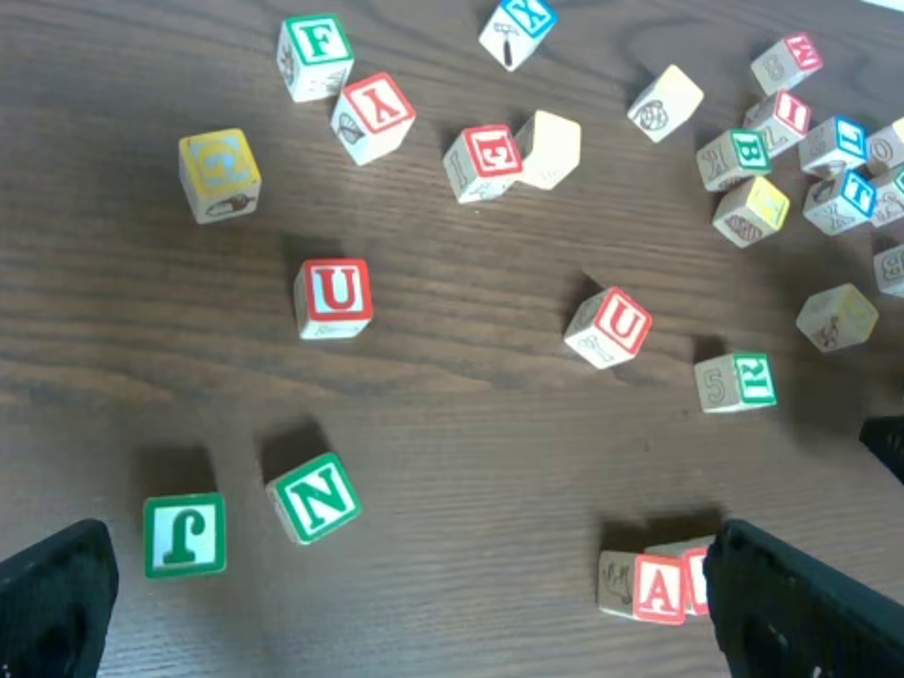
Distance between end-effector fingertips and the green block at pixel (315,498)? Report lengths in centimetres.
16.8

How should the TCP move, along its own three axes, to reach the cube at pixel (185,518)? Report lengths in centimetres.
8.5 left / 9.5 down / 11.2 forward

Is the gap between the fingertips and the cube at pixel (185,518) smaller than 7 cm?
No.

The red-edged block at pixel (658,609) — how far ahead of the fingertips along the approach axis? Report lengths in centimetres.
13.8

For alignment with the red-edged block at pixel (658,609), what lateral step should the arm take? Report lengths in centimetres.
12.4 right

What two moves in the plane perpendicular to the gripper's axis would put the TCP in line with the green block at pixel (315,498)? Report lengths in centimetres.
3.7 left / 10.0 down

